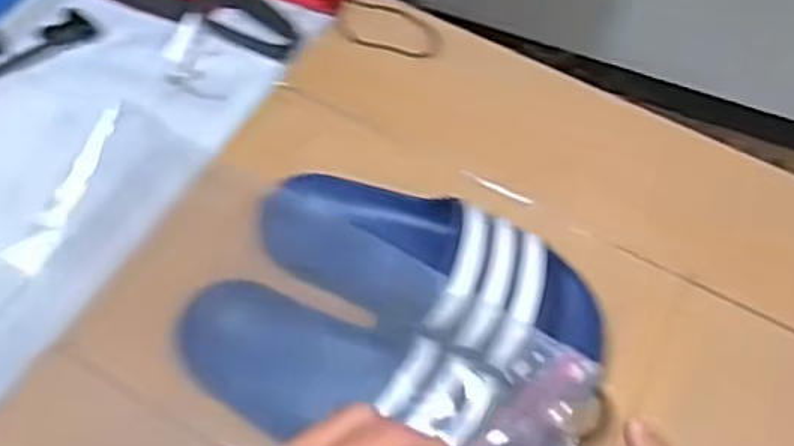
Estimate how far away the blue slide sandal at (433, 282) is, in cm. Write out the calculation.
Opposite edges: (263, 209), (605, 325)
True span ≈ 23.9 cm
Span in pixels = √((605 - 263)² + (325 - 209)²) = 361 px
Focal length ≈ 910 px
Depth = focal length · true span / span in pixels = 910 · 23.9 / 361 = 60.2 cm
